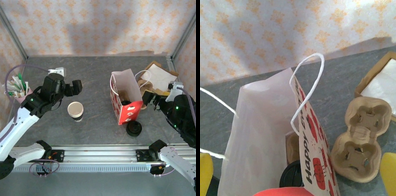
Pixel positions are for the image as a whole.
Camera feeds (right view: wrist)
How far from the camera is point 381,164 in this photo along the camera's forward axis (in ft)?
0.311

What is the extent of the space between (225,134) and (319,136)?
428 mm

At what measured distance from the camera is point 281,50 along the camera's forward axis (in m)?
0.736

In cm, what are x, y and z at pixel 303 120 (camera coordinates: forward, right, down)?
(25.3, 0.8, 3.3)

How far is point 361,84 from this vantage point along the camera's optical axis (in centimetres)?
51.2

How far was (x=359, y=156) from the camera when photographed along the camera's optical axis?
41.7 centimetres

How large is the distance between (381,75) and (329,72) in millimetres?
193

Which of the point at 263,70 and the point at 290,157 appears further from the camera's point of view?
the point at 263,70

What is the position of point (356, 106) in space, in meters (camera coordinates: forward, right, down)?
(0.466, 0.162, 0.024)

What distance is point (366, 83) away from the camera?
53.4 cm

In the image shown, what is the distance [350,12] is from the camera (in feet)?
1.926

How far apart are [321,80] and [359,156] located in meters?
0.322

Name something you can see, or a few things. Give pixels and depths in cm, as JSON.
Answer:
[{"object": "brown moulded-pulp cup carrier", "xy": [362, 142], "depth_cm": 40.2}]

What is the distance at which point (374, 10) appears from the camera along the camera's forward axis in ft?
1.884

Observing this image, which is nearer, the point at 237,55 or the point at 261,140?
the point at 261,140

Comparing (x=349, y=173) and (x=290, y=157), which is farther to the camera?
(x=290, y=157)

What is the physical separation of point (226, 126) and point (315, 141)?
0.493 m

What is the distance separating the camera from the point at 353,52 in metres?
0.706
